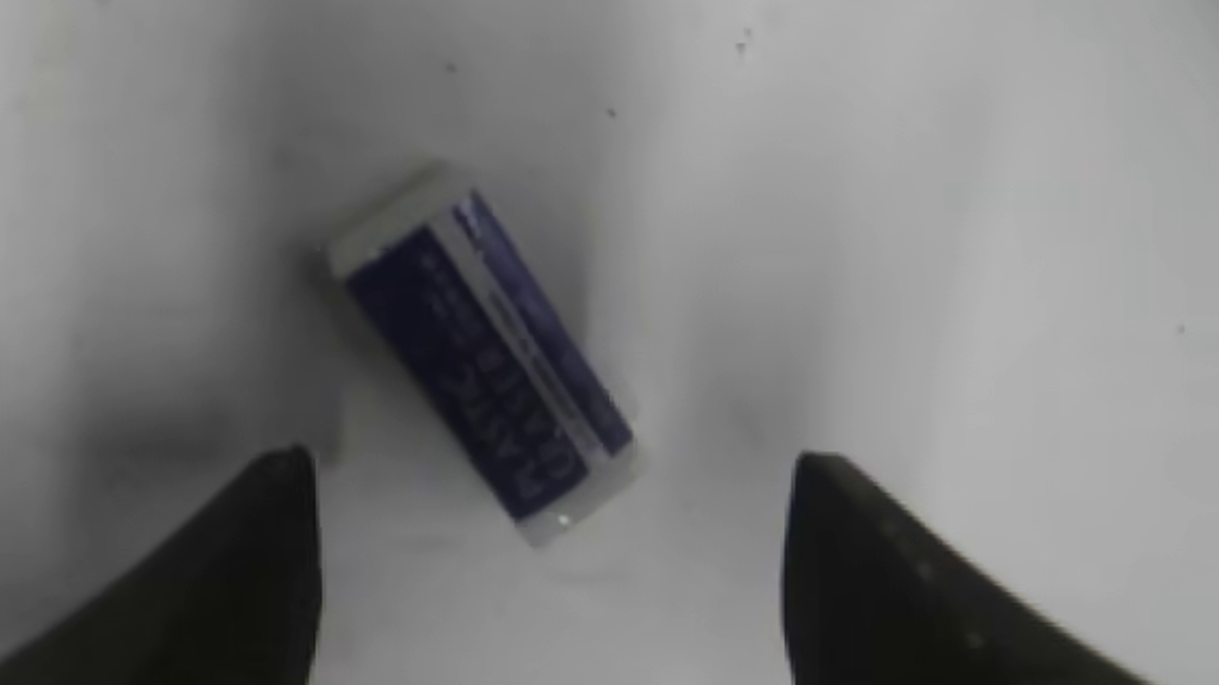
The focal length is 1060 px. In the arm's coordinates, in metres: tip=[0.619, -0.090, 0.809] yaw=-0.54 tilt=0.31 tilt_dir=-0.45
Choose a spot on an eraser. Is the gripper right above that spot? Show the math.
Eraser: at (487, 353)
Where the gripper would land: (501, 464)
Offset right in the image ≈ -0.002 m
Offset up in the image ≈ 0.016 m
Image right, in the arm's axes = (cos(yaw), sin(yaw)) = (cos(-0.54), sin(-0.54)) = (0.858, -0.514)
Image up, in the arm's axes = (-sin(yaw), cos(yaw)) = (0.514, 0.858)
Move = offset right · image right + offset up · image up = -0.002 · (0.858, -0.514) + 0.016 · (0.514, 0.858) = (0.007, 0.015) m
New position = tip + move = (0.619, -0.090) + (0.007, 0.015) = (0.626, -0.075) m
Distance to move = √(0.007² + 0.015²) = 0.017 m
Lined up (within 0.02 m)? 0.017 < 0.02, so yes
